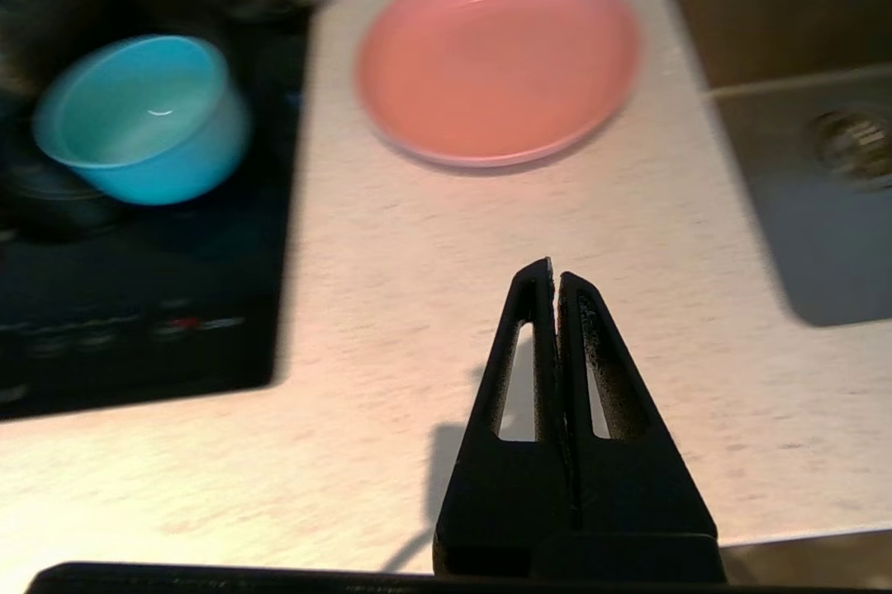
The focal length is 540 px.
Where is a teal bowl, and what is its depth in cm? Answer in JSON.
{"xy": [136, 120], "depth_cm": 38.4}
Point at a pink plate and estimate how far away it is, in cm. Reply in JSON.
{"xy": [496, 77], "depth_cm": 40.3}
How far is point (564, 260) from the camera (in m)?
0.325
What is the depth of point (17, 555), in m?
0.285
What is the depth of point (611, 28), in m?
0.396
